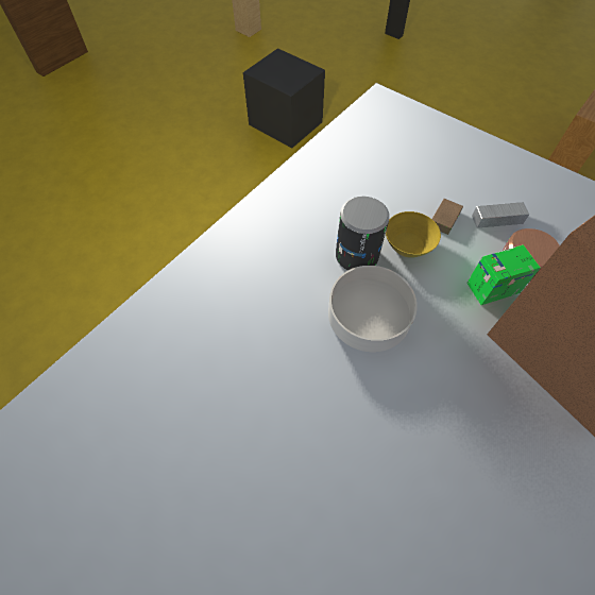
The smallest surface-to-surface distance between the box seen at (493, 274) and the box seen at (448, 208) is 9.9 cm.
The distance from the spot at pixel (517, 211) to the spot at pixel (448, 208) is 11.7 cm.
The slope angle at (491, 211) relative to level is 2 degrees.
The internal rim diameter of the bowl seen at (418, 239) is 8.9 cm.
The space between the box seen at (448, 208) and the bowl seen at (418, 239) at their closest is 1.9 cm.
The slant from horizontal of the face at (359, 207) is 0 degrees.
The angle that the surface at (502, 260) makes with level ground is 0 degrees.
